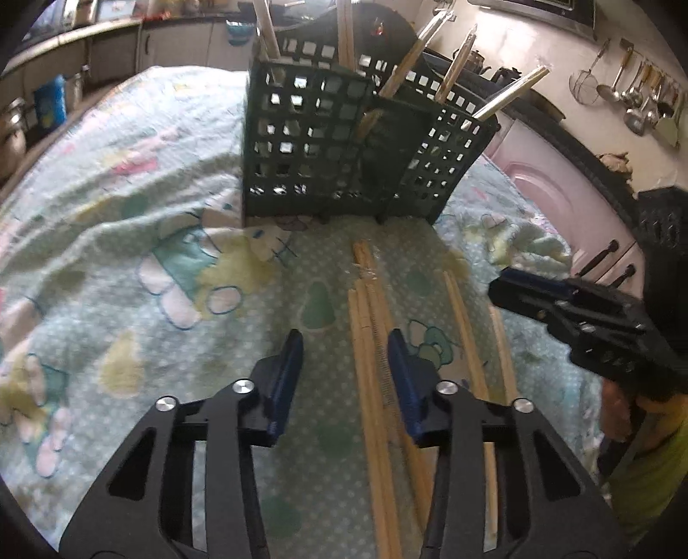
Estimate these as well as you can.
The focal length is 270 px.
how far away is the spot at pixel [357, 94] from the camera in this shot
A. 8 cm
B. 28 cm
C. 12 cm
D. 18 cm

C.

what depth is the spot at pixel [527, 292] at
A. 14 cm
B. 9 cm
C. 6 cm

A.

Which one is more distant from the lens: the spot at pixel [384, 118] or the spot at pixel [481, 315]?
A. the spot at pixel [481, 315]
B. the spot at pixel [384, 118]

A.

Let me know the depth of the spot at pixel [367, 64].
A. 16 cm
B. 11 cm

A.

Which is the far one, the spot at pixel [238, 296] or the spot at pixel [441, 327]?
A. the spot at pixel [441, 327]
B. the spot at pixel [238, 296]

A.

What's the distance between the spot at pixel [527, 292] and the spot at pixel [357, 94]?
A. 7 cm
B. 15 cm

B.

